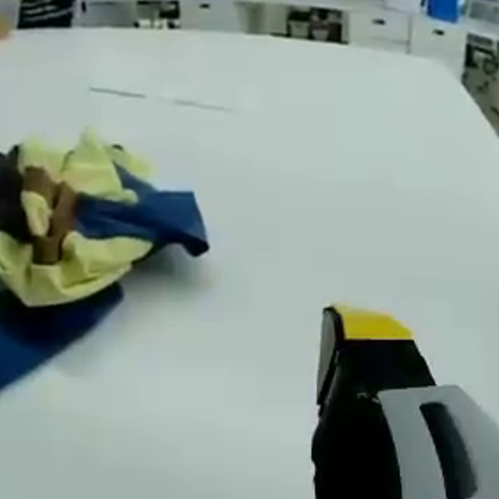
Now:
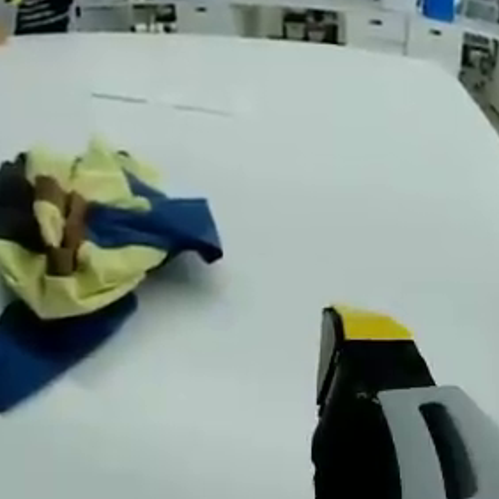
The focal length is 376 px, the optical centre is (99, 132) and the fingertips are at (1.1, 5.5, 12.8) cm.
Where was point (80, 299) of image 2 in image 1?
[64, 288]
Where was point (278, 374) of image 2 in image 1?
[273, 369]
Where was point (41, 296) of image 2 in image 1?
[27, 284]
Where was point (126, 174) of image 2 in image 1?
[117, 167]
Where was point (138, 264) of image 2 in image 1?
[124, 255]
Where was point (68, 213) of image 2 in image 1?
[55, 204]
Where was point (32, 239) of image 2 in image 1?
[20, 229]
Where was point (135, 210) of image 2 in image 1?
[124, 202]
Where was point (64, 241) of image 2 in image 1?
[50, 231]
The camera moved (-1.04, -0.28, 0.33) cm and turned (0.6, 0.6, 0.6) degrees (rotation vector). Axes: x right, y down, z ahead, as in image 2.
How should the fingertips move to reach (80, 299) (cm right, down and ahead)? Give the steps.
Match in image 1: (64, 288)
Lens distortion: too large to triangulate
Depth by eye ≈ 20.6 cm
Right of the camera ≈ -1.1 cm
Down from the camera ≈ 9.9 cm
From the fingertips = (right, down, depth) − fingertips = (-1.1, 9.9, 20.6) − (1.1, 5.5, 12.8) = (-2.2, 4.4, 7.8) cm
Between the fingers? no
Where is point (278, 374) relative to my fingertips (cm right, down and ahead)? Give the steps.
Match in image 1: (273, 369)
Lens distortion: too large to triangulate
Depth by eye ≈ 17.4 cm
Right of the camera ≈ 10.8 cm
Down from the camera ≈ 14.7 cm
From the fingertips = (right, down, depth) − fingertips = (10.8, 14.7, 17.4) − (1.1, 5.5, 12.8) = (9.7, 9.2, 4.6) cm
Between the fingers? no
